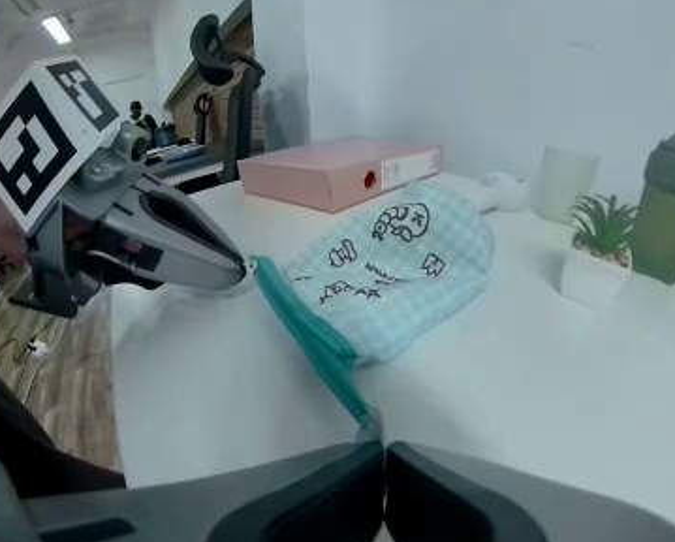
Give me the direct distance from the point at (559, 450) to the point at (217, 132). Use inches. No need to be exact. Just about 97 inches.
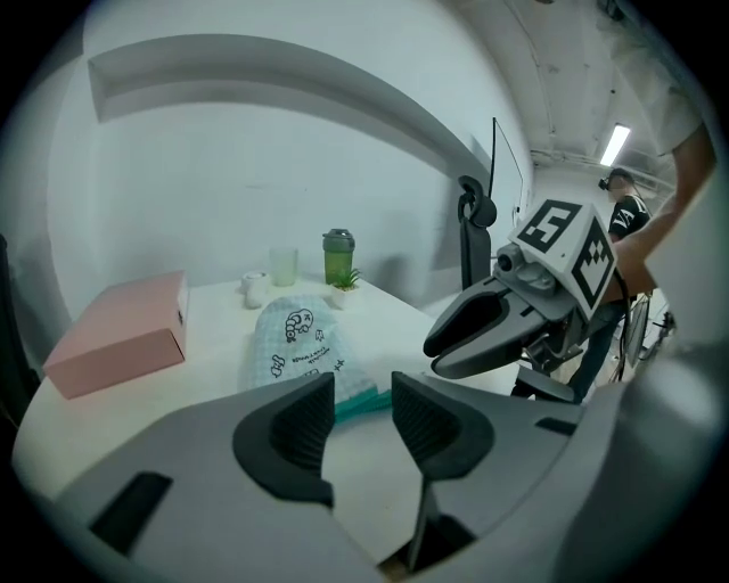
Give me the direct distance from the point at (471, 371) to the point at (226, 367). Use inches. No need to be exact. Just about 11 inches.
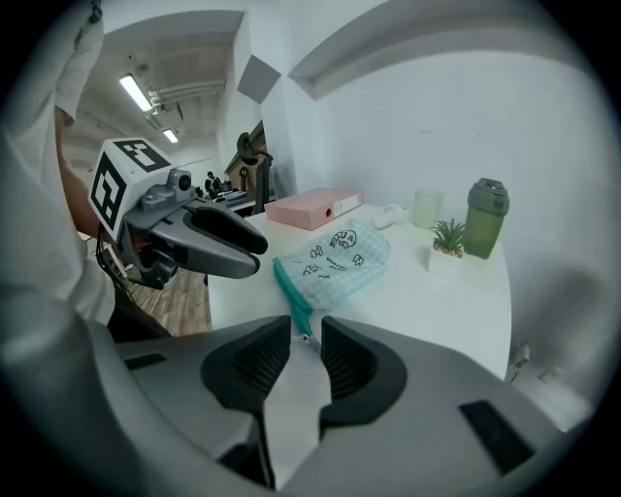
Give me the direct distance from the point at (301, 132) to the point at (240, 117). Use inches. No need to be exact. Just about 56 inches.
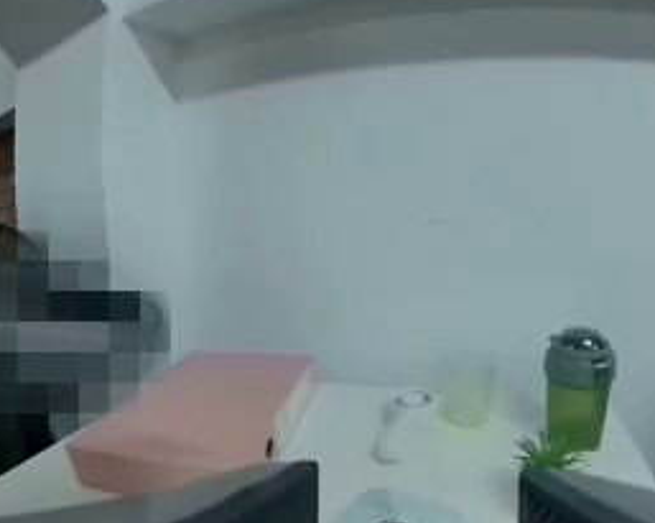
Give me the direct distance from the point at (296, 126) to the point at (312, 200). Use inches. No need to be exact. Just about 6 inches.
